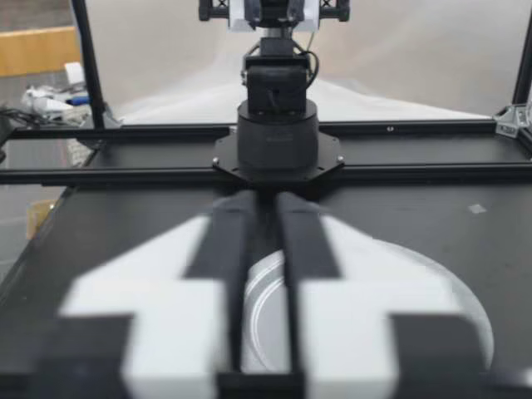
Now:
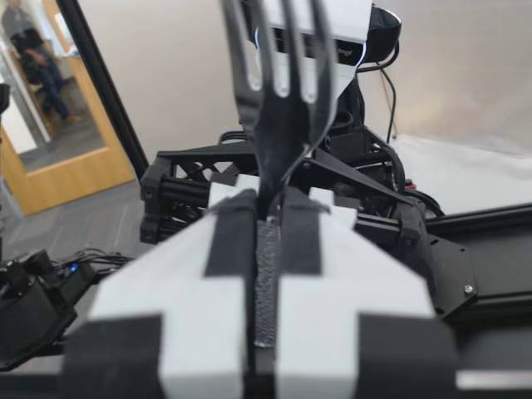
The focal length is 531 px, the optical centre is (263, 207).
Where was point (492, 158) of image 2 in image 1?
[349, 93]
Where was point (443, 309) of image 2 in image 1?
[323, 168]
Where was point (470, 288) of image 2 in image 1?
[341, 157]
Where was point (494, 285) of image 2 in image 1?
[353, 162]
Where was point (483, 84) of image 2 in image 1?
[353, 36]
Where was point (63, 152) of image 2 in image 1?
out of view
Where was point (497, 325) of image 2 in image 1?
[354, 182]
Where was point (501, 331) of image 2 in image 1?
[357, 185]
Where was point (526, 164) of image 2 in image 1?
[372, 100]
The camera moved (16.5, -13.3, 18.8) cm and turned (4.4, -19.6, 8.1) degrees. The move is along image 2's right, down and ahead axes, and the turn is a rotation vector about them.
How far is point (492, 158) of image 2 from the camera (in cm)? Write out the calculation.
In image 1: (349, 93)
Lens distortion: small
Corrected for the turn = (349, 93) rotated by (-4.4, 19.6, -8.1) degrees = (534, 99)
Shift in y = 99 − 158 = -59 px
Pixels from centre = 99 − 207 = -108 px
Depth = (focal length × move down − pixels from centre × move ahead) ÷ shift = (531 × (-13.3) − (-108) × 18.8) ÷ (-59) = (-7062.3 − (-2030.4)) ÷ (-59) = -5031.9 ÷ (-59) = 85.3 cm
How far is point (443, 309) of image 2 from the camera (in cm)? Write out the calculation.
In image 1: (323, 168)
Lens distortion: small
Corrected for the turn = (323, 168) rotated by (-4.4, 19.6, -8.1) degrees = (517, 185)
Shift in y = 185 − 309 = -124 px
Pixels from centre = 185 − 207 = -22 px
Depth = (focal length × move down − pixels from centre × move ahead) ÷ shift = (531 × (-13.3) − (-22) × 18.8) ÷ (-124) = (-7062.3 − (-413.6)) ÷ (-124) = -6648.7 ÷ (-124) = 53.6 cm
